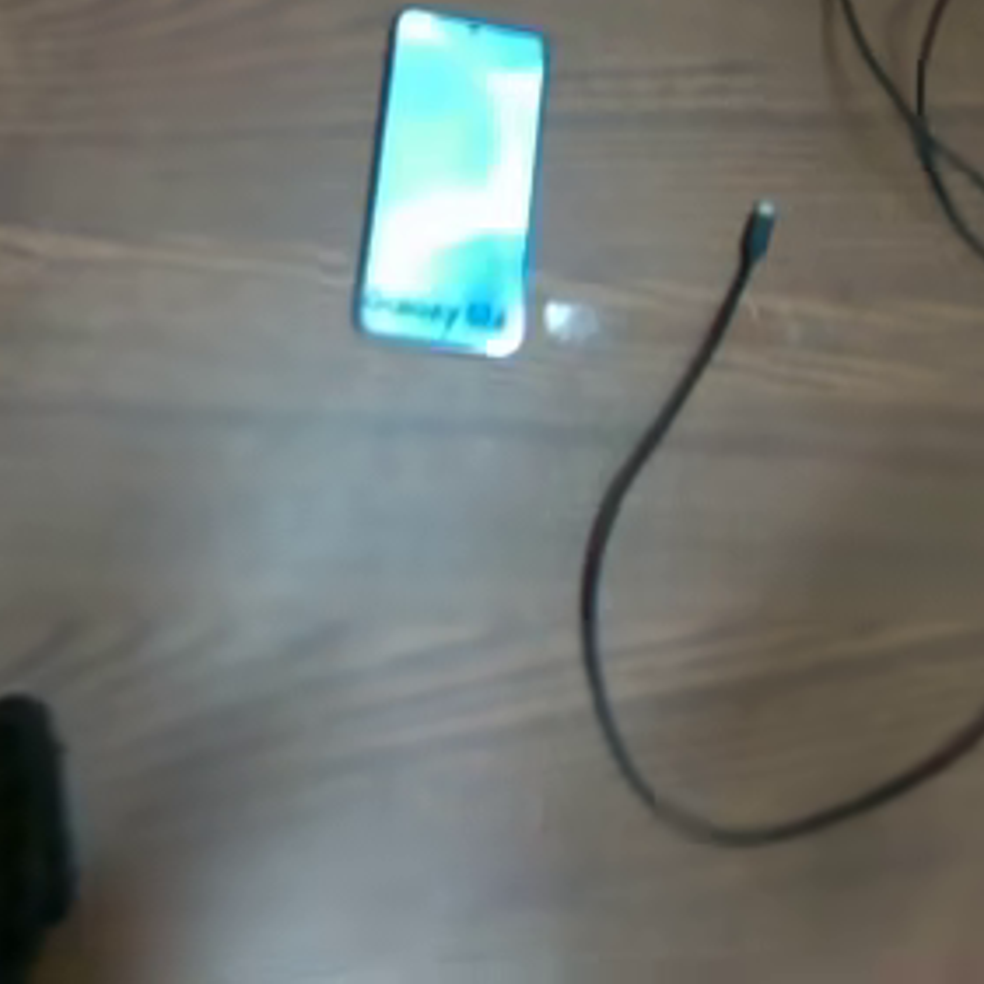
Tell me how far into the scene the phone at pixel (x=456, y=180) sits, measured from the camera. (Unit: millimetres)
526
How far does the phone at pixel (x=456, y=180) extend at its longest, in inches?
6.3
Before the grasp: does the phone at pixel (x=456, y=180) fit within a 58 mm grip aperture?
no
